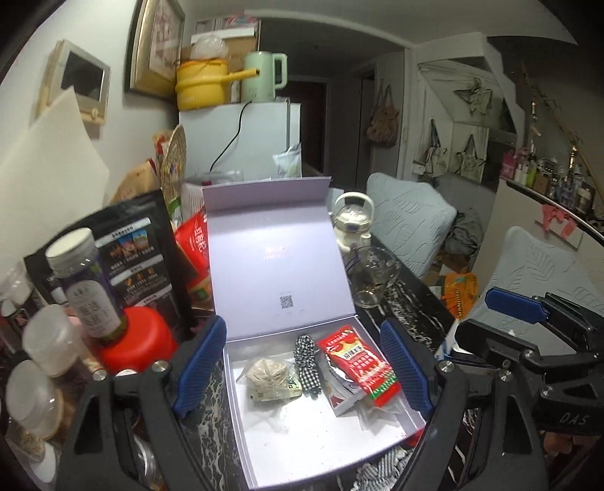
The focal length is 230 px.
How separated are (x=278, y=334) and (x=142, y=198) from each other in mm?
282

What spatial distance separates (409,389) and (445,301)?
151.4 centimetres

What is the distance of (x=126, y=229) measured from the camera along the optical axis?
0.238 meters

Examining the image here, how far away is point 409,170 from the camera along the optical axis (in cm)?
179.2

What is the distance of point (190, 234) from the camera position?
18.19 inches

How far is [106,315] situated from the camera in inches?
6.58

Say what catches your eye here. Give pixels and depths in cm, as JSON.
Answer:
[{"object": "box", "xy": [287, 446], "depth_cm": 22.8}, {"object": "red canister", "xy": [144, 340], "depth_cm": 19.7}]

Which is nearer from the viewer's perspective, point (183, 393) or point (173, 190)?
point (183, 393)

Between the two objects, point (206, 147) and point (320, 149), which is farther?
point (320, 149)

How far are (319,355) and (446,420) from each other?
0.291 metres

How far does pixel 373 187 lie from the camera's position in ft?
2.803

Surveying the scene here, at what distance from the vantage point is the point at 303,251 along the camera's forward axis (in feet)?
1.293

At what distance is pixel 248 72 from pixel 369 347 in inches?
35.56

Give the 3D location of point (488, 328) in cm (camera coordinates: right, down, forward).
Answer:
(10.2, 4.0, 9.0)

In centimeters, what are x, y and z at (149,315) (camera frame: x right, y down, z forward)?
(-18.2, 7.3, 22.8)

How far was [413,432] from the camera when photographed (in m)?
0.216

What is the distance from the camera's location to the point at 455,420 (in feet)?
0.147
